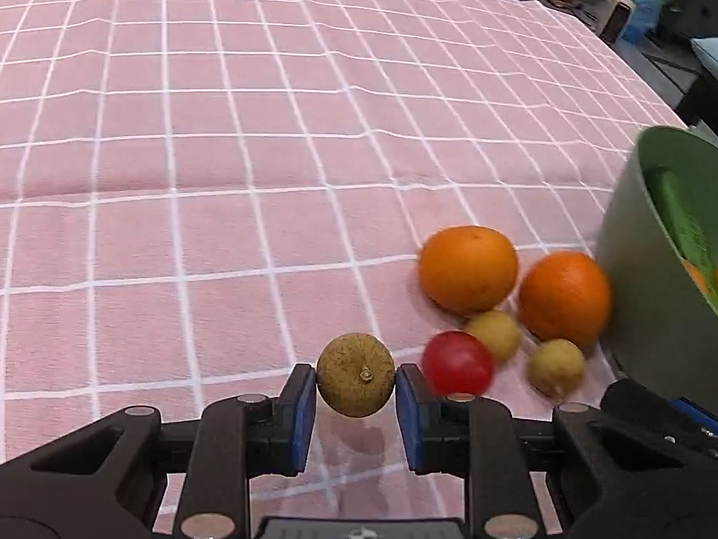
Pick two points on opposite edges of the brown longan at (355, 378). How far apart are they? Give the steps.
Physical size ~ 2.5 cm
Edge pixels: (355, 333), (355, 418)
Size in pixels = 418 - 333 = 85 px
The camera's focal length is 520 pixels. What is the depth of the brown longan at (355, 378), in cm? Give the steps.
Depth = focal length * physical size / size in pixels = 520 * 2.5 / 85 = 15.3 cm
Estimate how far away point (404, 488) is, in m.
0.171
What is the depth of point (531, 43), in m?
0.479
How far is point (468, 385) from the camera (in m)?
0.190
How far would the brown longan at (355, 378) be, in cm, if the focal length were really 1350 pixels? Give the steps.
Depth = focal length * physical size / size in pixels = 1350 * 2.5 / 85 = 39.7 cm
